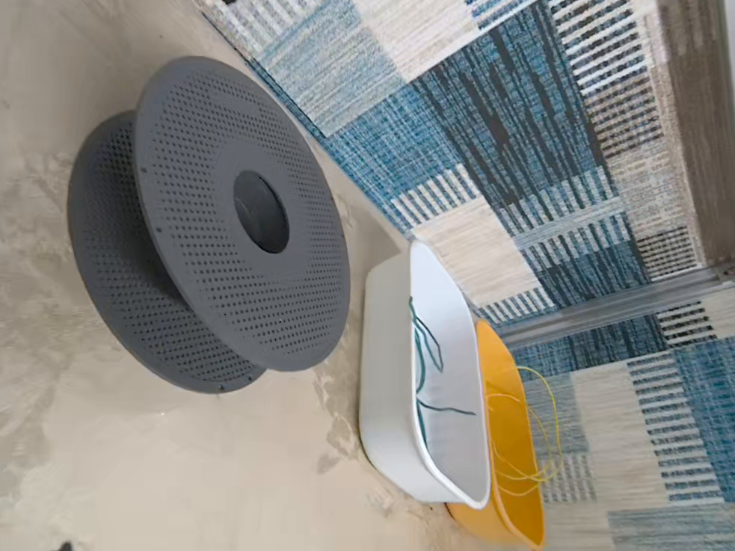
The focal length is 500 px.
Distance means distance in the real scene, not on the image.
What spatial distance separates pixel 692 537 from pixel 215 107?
82.3cm

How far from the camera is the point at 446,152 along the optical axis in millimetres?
669

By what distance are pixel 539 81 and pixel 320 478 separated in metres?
0.463

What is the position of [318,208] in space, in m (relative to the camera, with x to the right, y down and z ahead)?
(-0.042, -0.048, 0.390)

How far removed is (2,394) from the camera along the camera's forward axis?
0.208 m

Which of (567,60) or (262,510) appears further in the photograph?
(567,60)

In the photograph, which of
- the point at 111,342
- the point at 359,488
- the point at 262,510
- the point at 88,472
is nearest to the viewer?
the point at 88,472

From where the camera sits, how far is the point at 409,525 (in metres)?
0.496

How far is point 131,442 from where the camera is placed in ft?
0.851

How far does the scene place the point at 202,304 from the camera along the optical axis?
0.249 m

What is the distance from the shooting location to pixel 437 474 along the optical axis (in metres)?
0.431

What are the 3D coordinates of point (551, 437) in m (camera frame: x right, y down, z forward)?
(0.303, 0.262, 0.914)

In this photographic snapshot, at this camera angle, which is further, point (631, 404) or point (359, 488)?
point (631, 404)

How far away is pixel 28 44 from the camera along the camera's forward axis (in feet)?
0.917

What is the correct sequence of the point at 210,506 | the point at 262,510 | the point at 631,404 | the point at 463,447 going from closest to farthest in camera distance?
the point at 210,506
the point at 262,510
the point at 463,447
the point at 631,404

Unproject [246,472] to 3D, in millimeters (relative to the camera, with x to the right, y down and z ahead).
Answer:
(-84, 126, 327)

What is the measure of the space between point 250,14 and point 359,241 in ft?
0.821

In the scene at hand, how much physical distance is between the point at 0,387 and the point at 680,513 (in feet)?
2.857

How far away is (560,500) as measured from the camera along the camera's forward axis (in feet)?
2.825

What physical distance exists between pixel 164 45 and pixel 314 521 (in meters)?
0.372

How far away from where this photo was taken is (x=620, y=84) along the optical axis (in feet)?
2.012

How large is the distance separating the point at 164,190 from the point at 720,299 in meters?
0.902

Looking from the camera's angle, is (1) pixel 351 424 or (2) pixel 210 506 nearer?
(2) pixel 210 506
